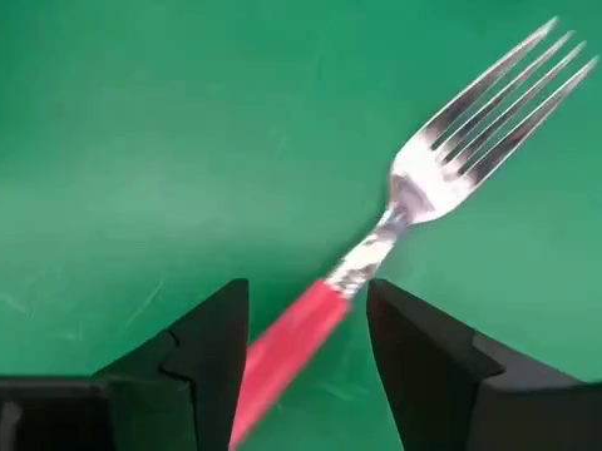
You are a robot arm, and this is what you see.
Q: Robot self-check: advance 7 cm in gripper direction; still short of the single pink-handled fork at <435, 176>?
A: no
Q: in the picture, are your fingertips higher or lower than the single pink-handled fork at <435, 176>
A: lower
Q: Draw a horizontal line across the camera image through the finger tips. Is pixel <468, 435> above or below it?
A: below
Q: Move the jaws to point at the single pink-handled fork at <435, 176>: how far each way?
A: 4.4 cm right; 2.4 cm up
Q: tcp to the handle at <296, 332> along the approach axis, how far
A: approximately 0.8 cm
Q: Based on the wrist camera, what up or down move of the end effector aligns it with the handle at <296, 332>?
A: 1.6 cm down
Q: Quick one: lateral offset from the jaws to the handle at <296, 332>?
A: 0.3 cm left
